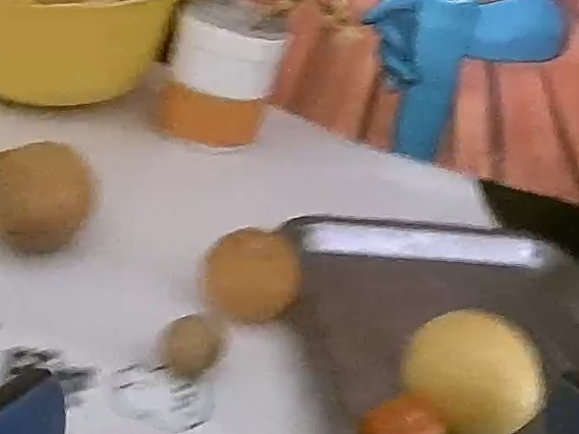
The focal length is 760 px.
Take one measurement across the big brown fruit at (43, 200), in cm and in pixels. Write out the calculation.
Physical span ≈ 5.6 cm
Endpoints: (31, 144), (56, 252)
Span in the image = sqrt((56 - 31)^2 + (252 - 144)^2) = 111 px
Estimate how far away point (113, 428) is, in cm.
27.8
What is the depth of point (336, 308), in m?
0.404
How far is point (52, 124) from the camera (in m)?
0.521
